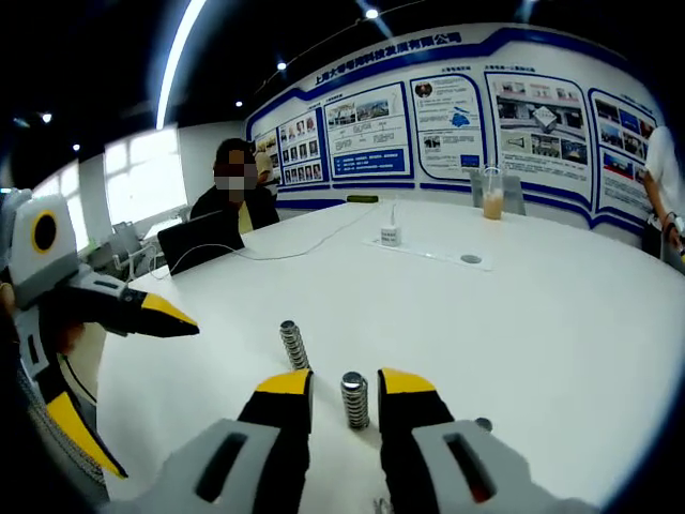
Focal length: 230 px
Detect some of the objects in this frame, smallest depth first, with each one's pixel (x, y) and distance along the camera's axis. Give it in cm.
- metal spring: [353, 386], 11.1 cm
- metal spring: [290, 335], 16.2 cm
- small white bottle: [391, 235], 44.7 cm
- black laptop: [189, 244], 47.4 cm
- clear plastic cup: [492, 177], 57.3 cm
- gray chair: [513, 200], 122.4 cm

